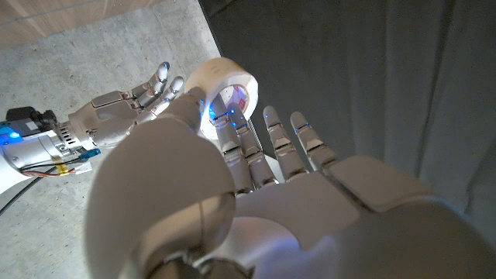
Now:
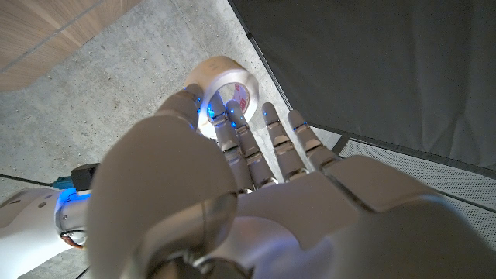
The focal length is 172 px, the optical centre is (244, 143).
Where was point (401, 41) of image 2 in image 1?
[342, 103]
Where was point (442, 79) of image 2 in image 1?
[368, 138]
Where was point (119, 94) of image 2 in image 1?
[79, 94]
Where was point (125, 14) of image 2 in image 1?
[105, 19]
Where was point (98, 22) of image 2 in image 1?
[74, 19]
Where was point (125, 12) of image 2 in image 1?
[106, 17]
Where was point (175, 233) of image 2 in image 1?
on the gripper
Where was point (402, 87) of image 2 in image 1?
[343, 138]
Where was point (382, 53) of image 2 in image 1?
[329, 109]
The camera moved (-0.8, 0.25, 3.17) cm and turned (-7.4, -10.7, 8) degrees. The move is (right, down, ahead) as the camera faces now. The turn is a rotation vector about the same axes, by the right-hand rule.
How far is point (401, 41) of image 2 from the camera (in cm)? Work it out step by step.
Same point in image 1: (342, 103)
Lens distortion: small, but non-square pixels can throw off triangulation
Depth ~ 42.3 cm
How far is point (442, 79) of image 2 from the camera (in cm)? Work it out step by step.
Same point in image 1: (368, 138)
Lens distortion: small
With the camera's turn undone = (368, 138) rotated by (7.4, 10.7, -8) degrees = (425, 89)
Parallax in x = 425 - 442 = -17 px
Pixels from centre = 425 - 244 = 181 px
Depth = (focal length * move right - pixels from centre * move ahead) / parallax = (172 * (-0.8) - 181 * 3.17) / (-17) = (-137.6 - 573.77) / (-17) = -711.37 / (-17) = 41.8 cm
